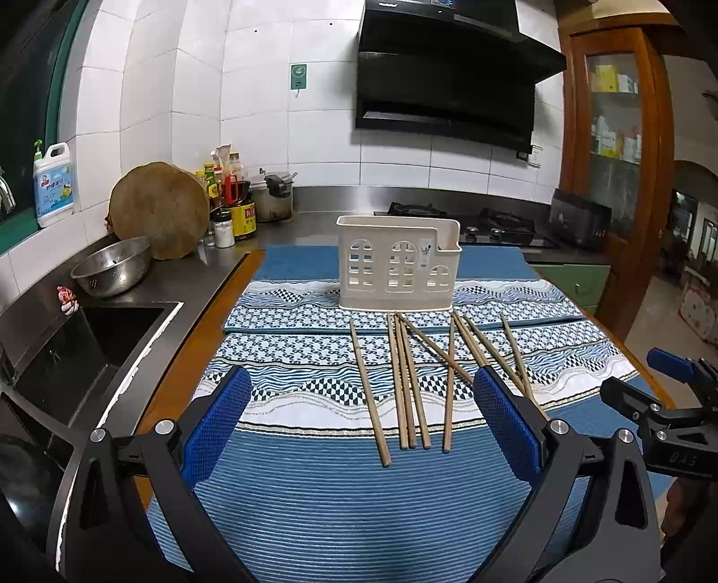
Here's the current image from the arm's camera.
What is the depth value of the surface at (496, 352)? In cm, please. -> around 35.2 centimeters
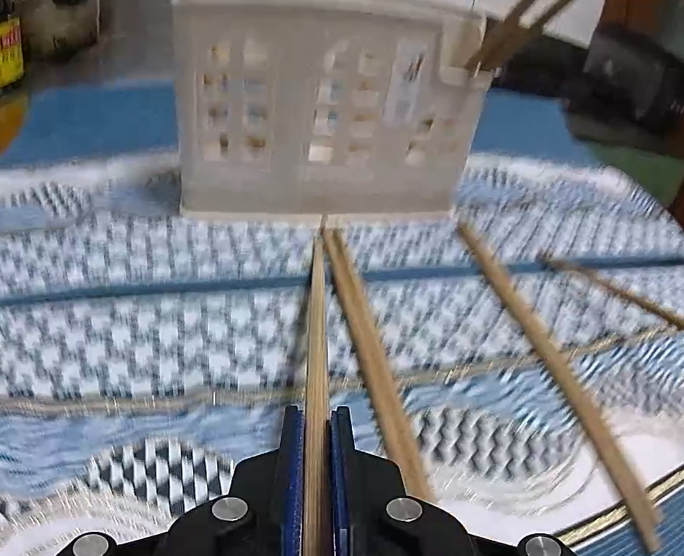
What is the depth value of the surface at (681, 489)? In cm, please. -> around 17.4 centimeters
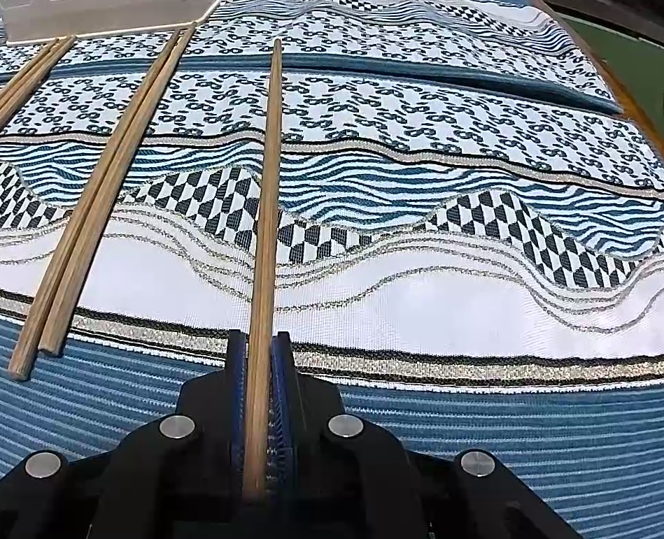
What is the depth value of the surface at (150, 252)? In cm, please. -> around 15.0 centimeters
